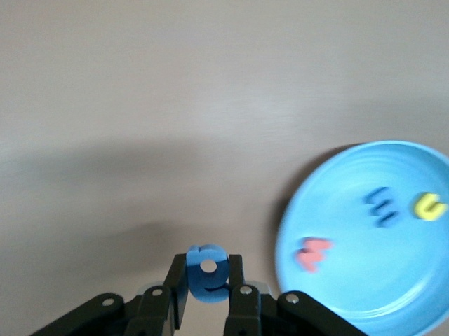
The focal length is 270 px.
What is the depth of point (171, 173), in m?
0.243
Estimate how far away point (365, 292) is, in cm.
27.1
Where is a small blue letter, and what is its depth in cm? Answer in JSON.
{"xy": [208, 277], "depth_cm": 14.4}
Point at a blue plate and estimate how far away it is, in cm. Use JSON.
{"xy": [393, 280], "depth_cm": 27.3}
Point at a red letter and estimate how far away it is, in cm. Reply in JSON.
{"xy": [311, 253], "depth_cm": 25.7}
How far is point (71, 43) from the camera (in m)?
0.223
